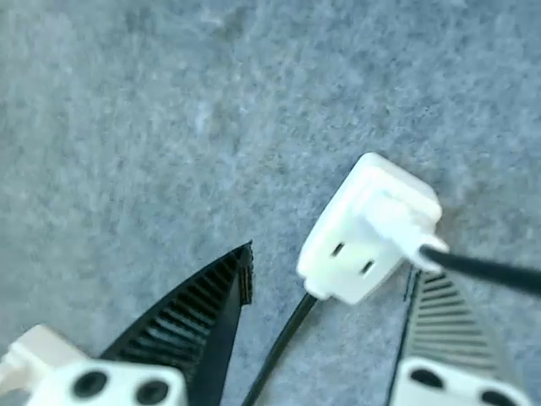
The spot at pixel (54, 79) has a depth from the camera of 19 cm.
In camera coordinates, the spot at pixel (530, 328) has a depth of 15 cm.
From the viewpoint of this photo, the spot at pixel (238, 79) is 16 cm away.
